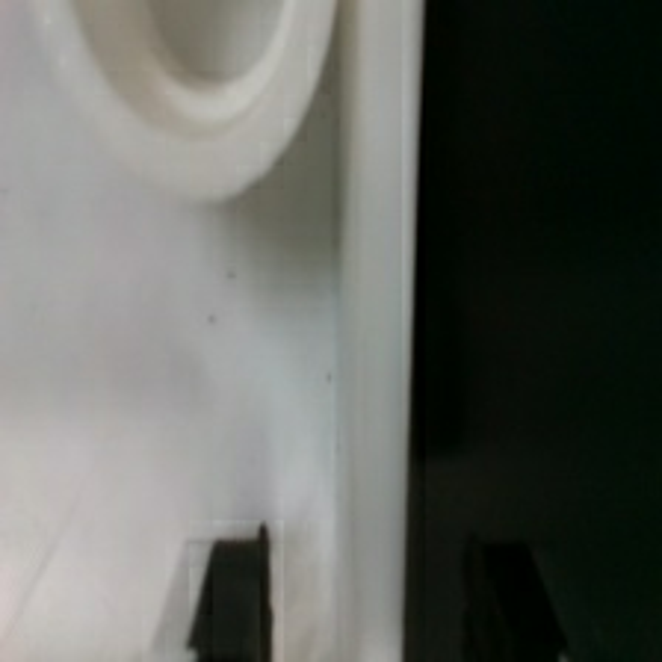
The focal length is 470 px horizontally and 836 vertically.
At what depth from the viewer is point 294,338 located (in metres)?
0.086

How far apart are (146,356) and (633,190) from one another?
9.4cm

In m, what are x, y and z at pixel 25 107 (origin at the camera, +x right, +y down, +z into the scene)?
(-0.050, -0.020, 0.075)

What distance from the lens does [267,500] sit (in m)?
0.090

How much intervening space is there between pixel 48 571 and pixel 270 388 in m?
0.047

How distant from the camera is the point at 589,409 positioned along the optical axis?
0.324 ft

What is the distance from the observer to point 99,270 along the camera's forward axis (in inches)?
3.19

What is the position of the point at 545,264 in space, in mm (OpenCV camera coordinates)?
(41, -7, 91)

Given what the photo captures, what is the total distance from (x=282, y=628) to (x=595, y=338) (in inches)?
2.86

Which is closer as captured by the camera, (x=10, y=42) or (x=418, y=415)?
(x=10, y=42)

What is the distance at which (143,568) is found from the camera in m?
0.087

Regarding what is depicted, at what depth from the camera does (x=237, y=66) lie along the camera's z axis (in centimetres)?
7.6

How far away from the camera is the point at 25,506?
0.088 m

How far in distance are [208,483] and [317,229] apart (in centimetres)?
3.4

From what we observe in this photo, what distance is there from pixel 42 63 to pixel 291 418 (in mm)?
53

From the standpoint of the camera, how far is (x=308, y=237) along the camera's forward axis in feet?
0.273

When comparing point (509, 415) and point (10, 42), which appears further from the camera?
point (509, 415)

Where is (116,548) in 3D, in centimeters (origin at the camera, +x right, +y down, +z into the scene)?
(-4.1, 2.4, 8.8)

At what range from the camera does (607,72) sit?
0.280 ft
